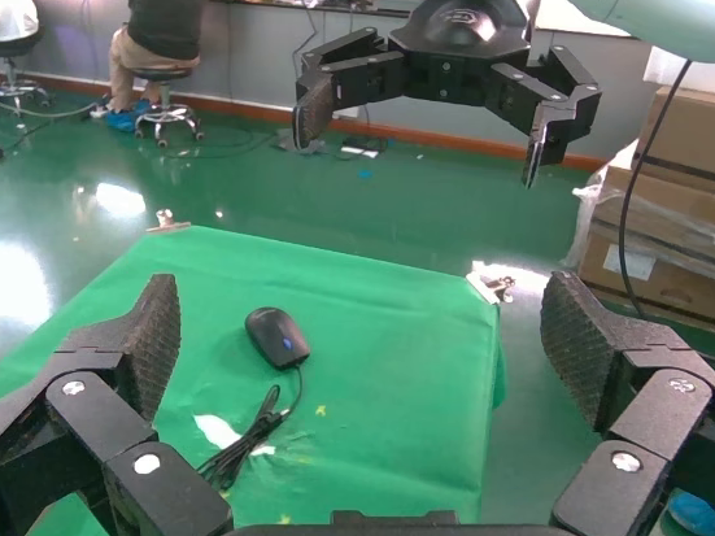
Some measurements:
[request] Where in the image can you see the mouse? Answer in JSON.
[reply] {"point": [277, 334]}
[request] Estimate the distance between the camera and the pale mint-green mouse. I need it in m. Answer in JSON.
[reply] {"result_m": null}
